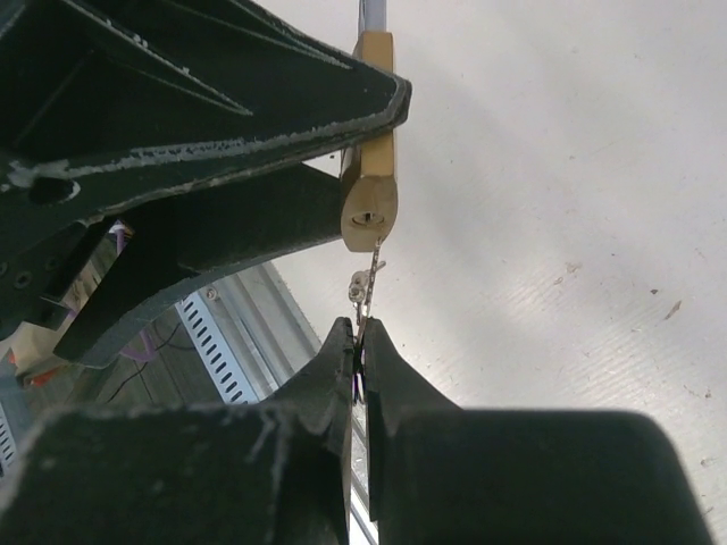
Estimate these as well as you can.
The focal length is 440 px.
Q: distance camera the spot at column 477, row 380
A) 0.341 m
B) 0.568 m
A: A
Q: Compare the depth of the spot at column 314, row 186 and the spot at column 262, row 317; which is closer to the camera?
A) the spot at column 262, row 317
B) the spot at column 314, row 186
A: B
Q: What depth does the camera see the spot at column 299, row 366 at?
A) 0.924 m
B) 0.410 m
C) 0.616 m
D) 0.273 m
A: B
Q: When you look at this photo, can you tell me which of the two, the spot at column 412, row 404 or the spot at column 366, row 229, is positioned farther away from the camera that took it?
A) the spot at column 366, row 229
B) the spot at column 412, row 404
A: A
